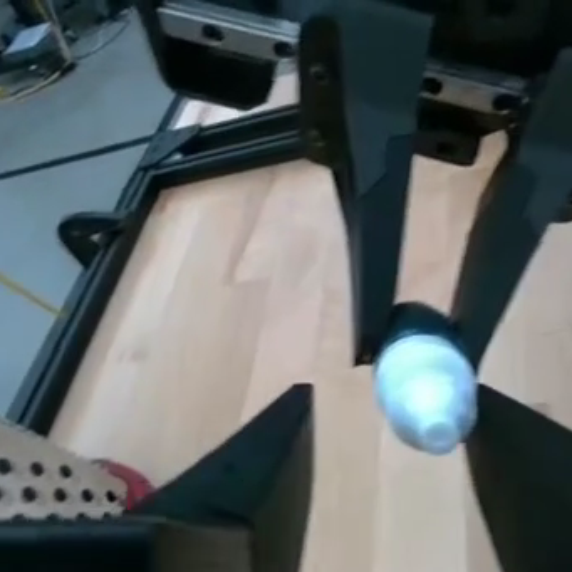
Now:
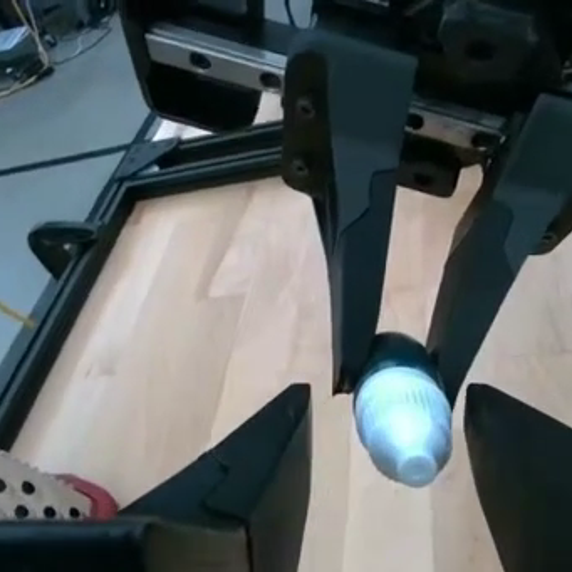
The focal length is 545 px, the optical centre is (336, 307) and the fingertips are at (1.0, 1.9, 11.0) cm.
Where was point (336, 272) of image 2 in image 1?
[354, 242]
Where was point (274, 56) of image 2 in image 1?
[287, 24]
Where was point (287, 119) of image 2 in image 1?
[303, 91]
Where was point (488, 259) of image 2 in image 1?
[511, 225]
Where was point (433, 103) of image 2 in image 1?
[452, 66]
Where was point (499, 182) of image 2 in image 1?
[521, 144]
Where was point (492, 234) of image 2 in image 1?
[514, 199]
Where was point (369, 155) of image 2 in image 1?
[384, 120]
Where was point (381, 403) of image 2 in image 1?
[402, 372]
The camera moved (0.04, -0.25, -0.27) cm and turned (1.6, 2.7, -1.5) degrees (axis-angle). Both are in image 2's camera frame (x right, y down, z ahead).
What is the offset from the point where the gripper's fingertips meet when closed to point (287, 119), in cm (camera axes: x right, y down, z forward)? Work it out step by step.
Same point in image 1: (303, 91)
Lens distortion: small, but the point shifts too little to triangulate reliably
Estimated depth ≈ 14.0 cm
Right of the camera = (x - centre x) * depth / focal length = (287 - 336) * 14.0 / 545 = -1.3 cm
Down from the camera = (y - centre y) * depth / focal length = (119 - 307) * 14.0 / 545 = -4.8 cm
From the fingertips = (right, down, depth) - fingertips = (-1.3, -4.8, 14.0) - (1.0, 1.9, 11.0) = (-2.3, -6.7, 3.0) cm
Between the fingers? no
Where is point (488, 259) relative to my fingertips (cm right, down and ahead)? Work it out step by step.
Same point in image 1: (511, 225)
Lens distortion: small
Corrected for the turn = (511, 225) rotated by (-1.6, -2.7, 1.5) degrees = (484, 246)
Shift in y = 246 - 259 = -13 px
Pixels from centre = 246 - 307 = -61 px
Depth = (focal length * move down - pixels from centre * move ahead) / shift = (545 * (-0.25) - (-61) * (-0.27)) / (-13) = (-136.25 - 16.47) / (-13) = -152.72 / (-13) = 11.7 cm
Right of the camera = (x - centre x) * depth / focal length = (488 - 336) * 11.7 / 545 = 3.3 cm
Down from the camera = (y - centre y) * depth / focal length = (259 - 307) * 11.7 / 545 = -1.0 cm
From the fingertips = (right, down, depth) - fingertips = (3.3, -1.0, 11.7) - (1.0, 1.9, 11.0) = (2.3, -2.9, 0.7) cm
Between the fingers? no
